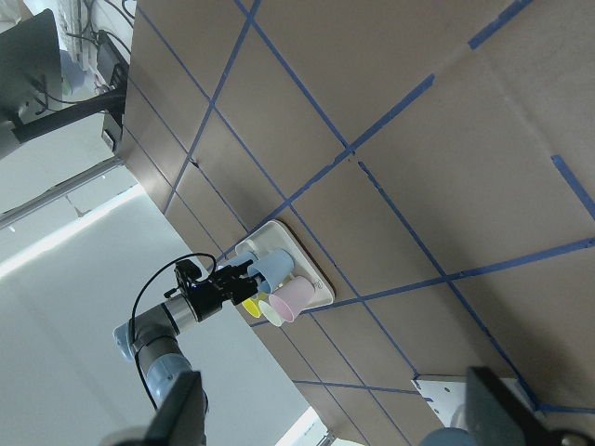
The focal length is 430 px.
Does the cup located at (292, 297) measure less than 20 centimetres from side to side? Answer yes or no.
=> yes
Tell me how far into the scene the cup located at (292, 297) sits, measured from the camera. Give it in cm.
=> roughly 94.1 centimetres
